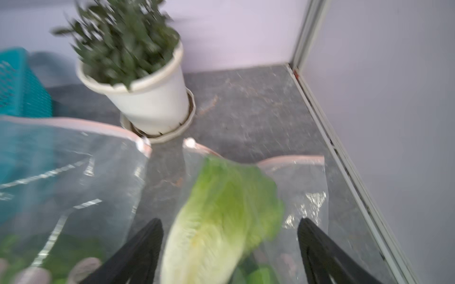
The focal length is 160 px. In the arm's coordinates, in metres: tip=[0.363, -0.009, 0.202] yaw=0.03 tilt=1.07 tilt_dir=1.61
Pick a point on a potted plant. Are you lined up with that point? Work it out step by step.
Potted plant: pixel (128, 48)
Going straight down, the gripper lands at: (231, 241)
Gap right in the picture ≈ -0.137 m
Gap up in the picture ≈ 0.201 m
Picture right, in the arm's axes = (cos(yaw), sin(yaw)) = (cos(0.03), sin(0.03)) = (1.000, 0.030)
Picture up, in the arm's axes = (-sin(yaw), cos(yaw)) = (-0.030, 1.000)
Move = gap right × picture right + gap up × picture up = -0.137 × (1.000, 0.030) + 0.201 × (-0.030, 1.000) = (-0.143, 0.197) m
Goal = tip + move = (0.363, -0.009) + (-0.143, 0.197) = (0.220, 0.188) m
Length of the move = √((-0.143)² + 0.197²) = 0.243 m
Lined up (within 0.02 m)? 0.243 ≥ 0.02, so no
